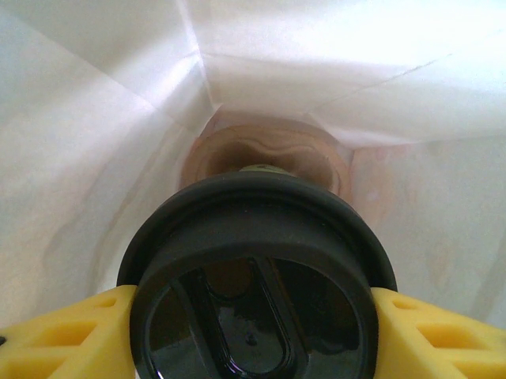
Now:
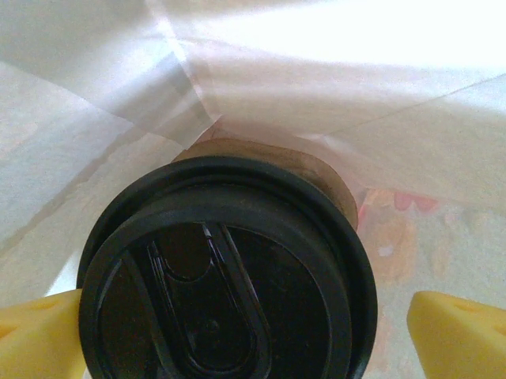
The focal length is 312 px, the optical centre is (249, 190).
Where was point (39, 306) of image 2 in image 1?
on the gripper
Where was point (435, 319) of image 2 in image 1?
on the gripper
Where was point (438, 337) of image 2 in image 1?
on the gripper
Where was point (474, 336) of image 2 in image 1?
on the gripper
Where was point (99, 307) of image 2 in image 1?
on the gripper
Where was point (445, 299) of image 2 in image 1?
on the gripper
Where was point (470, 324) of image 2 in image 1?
on the gripper
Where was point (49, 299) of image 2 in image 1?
on the gripper
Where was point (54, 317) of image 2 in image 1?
on the gripper
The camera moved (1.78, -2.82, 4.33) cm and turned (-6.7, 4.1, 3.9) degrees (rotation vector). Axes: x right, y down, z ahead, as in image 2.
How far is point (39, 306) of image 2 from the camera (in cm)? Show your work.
Same point in image 1: it moves with the camera, so can't triangulate
Depth by eye ≈ 7.9 cm
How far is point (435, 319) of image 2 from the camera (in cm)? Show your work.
Same point in image 1: it moves with the camera, so can't triangulate
Depth by eye ≈ 8.1 cm
